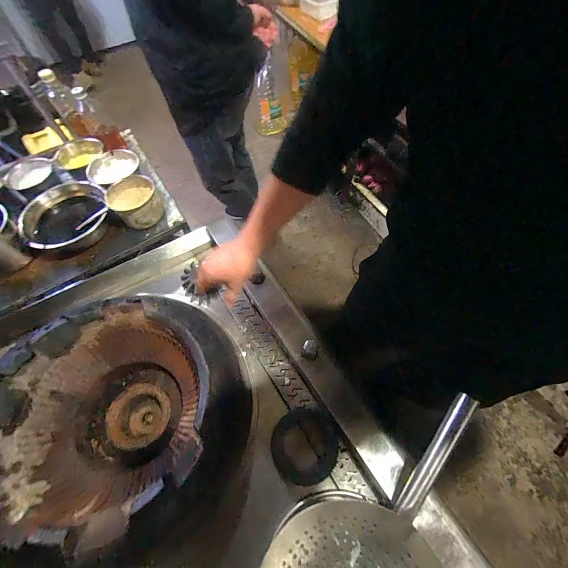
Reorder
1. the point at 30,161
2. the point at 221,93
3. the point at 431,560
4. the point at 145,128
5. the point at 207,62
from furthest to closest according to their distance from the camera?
the point at 145,128
the point at 221,93
the point at 207,62
the point at 30,161
the point at 431,560

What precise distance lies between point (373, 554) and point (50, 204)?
1.003 m

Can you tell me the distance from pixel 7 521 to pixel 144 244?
0.548m

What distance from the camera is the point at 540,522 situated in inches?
40.52

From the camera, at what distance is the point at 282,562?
423 mm

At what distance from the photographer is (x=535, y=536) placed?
1000 mm

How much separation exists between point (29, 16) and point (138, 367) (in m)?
2.572

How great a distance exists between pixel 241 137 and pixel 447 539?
51.48 inches

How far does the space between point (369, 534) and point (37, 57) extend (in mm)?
2960

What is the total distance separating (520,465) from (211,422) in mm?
1286

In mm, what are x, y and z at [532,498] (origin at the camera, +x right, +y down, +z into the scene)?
(937, 808, 1057)

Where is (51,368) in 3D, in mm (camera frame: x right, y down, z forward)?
(-464, 169, 560)

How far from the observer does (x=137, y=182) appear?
2.411ft

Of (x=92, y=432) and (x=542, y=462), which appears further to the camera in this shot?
(x=542, y=462)

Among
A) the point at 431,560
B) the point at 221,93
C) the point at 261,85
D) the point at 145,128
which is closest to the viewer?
the point at 431,560

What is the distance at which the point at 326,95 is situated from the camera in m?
0.448

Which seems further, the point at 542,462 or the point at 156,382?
the point at 542,462

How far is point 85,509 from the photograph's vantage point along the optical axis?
0.470 m

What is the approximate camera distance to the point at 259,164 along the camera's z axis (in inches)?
78.41

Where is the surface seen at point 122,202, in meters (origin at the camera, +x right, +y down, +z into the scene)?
(-0.403, -0.202, 0.698)

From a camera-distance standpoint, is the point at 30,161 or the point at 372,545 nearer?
the point at 372,545

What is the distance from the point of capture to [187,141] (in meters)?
1.039

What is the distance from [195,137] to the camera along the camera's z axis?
104.9 centimetres
